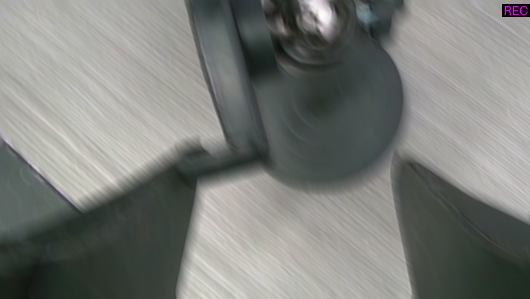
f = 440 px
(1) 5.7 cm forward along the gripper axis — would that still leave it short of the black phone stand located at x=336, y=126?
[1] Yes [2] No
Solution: 1
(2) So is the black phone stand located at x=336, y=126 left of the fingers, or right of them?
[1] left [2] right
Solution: 2
